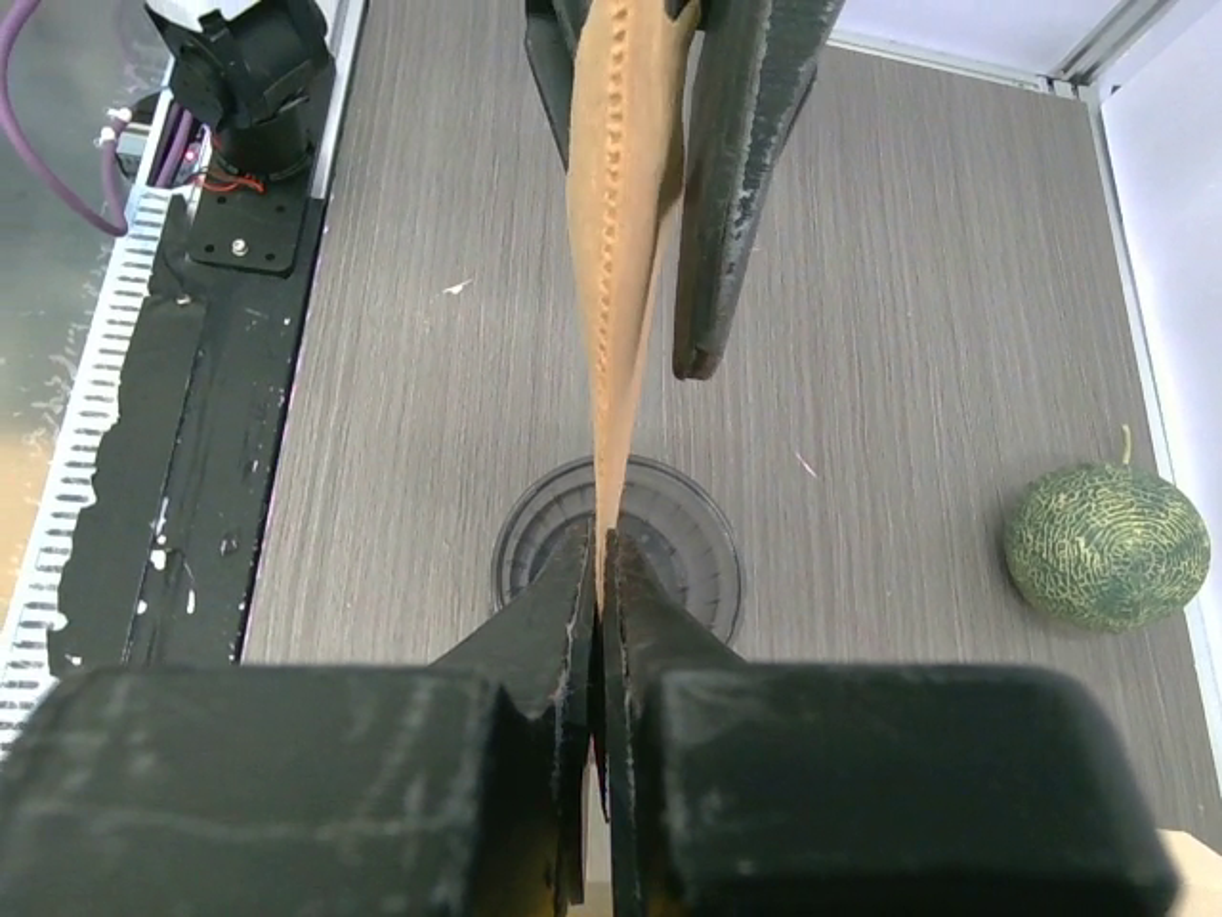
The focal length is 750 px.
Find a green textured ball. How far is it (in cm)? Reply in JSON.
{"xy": [1104, 539], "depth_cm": 47.8}
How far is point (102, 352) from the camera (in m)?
0.49
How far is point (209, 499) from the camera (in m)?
0.47
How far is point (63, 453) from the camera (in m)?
0.46
